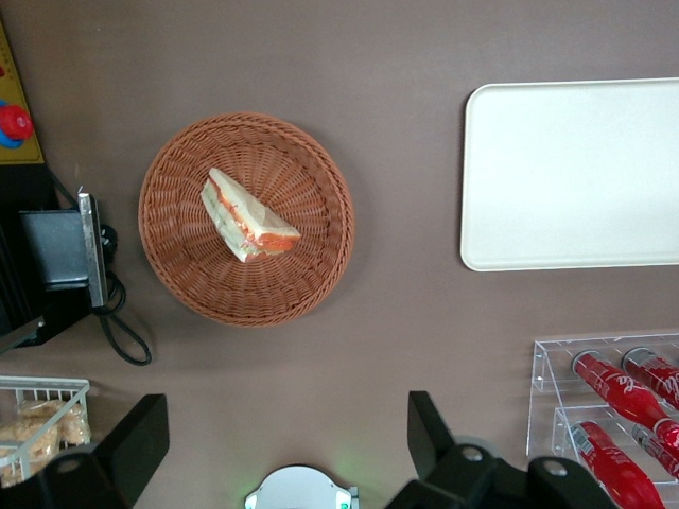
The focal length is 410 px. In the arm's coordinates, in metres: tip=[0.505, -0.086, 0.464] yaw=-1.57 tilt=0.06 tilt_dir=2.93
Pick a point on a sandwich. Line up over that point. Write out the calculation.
Sandwich: at (250, 228)
Going straight down, the gripper lands at: (335, 230)
Gap right in the image ≈ -0.098 m
Gap up in the image ≈ 0.018 m
Image right, in the arm's axes = (cos(yaw), sin(yaw)) = (cos(-1.57), sin(-1.57)) = (0.001, -1.000)
Image up, in the arm's axes = (-sin(yaw), cos(yaw)) = (1.000, 0.001)
Move = gap right × image right + gap up × image up = -0.098 × (0.001, -1.000) + 0.018 × (1.000, 0.001) = (0.018, 0.098) m
New position = tip + move = (0.505, -0.086) + (0.018, 0.098) = (0.523, 0.012) m
Length of the move = √(0.018² + 0.098²) = 0.100 m
Lined up to begin with (within 0.02 m)? 0.100 ≥ 0.02, so no
